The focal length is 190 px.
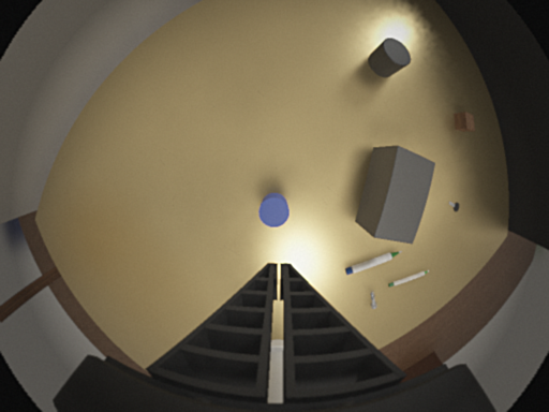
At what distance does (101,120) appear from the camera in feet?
0.801

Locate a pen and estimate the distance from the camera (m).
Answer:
(406, 279), 0.306 m

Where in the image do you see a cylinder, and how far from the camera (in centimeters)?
(273,210), 24.5 centimeters

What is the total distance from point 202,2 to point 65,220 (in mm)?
600

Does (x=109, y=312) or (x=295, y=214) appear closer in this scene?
(x=295, y=214)

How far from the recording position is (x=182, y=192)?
0.277 meters

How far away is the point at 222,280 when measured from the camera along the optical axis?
313 millimetres

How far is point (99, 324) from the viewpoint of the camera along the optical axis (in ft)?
1.277

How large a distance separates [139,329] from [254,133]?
0.579m

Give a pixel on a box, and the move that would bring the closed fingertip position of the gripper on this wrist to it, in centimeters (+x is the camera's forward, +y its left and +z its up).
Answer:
(395,193), offset (9.1, -14.6, 5.7)

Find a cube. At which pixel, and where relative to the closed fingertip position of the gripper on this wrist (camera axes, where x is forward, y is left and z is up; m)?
[464,121], offset (0.096, -0.355, 0.200)

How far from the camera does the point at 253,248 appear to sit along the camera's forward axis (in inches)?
11.70

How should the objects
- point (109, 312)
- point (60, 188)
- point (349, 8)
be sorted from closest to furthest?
point (349, 8) < point (60, 188) < point (109, 312)

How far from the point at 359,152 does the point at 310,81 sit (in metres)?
0.129

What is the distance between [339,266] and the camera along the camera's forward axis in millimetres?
305

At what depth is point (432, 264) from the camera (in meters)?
0.308

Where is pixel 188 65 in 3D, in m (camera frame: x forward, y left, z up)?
(0.229, 0.137, 0.223)

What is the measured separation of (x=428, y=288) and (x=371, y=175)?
33.3cm

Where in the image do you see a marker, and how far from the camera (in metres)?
(370,263), 0.291 metres

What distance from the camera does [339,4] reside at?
0.636 ft

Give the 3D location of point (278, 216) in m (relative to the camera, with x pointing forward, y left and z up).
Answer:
(0.247, -0.005, -0.013)

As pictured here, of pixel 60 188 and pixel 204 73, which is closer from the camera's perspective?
pixel 204 73
